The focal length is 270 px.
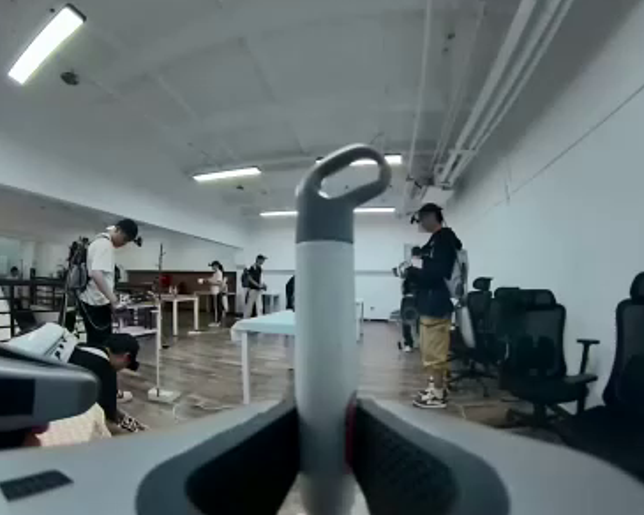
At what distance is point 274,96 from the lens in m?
3.412

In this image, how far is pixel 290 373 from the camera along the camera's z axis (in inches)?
118.38

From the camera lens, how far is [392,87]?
3.132 meters

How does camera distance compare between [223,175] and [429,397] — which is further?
[223,175]

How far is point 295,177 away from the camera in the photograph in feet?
18.401

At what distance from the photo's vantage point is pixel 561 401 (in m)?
1.078

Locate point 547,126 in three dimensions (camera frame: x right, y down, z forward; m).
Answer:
(2.039, -1.221, 1.850)

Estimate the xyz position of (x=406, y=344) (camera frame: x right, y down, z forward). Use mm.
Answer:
(1384, 1429, 4113)

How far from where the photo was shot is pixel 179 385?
238.6 centimetres

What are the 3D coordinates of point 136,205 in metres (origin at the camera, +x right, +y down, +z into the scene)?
(-3.308, -0.949, 4.220)

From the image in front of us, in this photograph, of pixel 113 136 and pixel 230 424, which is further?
pixel 113 136

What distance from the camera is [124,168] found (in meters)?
3.925

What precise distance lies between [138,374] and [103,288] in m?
1.243

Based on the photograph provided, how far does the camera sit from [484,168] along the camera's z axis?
11.506 feet

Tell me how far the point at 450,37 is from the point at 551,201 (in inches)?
81.71

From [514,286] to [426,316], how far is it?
54.78 inches

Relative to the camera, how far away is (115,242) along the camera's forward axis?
81.39 inches

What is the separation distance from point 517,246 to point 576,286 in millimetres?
1089

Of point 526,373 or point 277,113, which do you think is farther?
point 277,113

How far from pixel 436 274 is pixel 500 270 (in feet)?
5.323

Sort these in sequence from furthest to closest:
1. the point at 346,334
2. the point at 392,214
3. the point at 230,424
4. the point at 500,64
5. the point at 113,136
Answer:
the point at 392,214, the point at 113,136, the point at 500,64, the point at 346,334, the point at 230,424

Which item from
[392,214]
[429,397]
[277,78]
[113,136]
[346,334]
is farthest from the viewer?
[392,214]

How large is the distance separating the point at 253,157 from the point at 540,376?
5.389 meters
